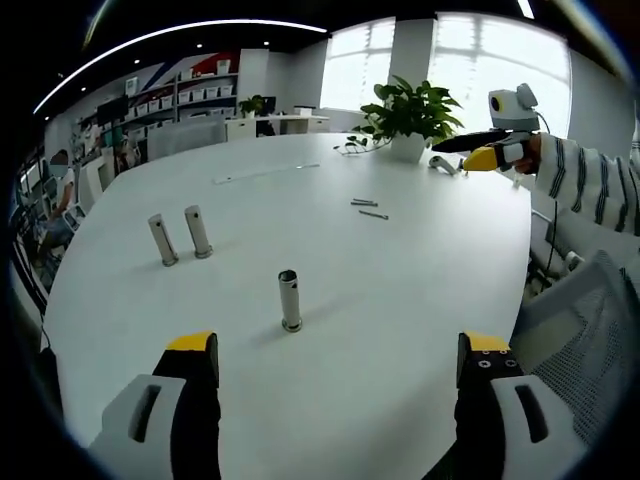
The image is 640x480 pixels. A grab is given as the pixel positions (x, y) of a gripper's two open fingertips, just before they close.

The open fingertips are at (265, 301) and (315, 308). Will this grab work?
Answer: Yes

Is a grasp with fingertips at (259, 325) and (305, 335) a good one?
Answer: No

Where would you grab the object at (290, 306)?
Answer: [[266, 301], [315, 303]]

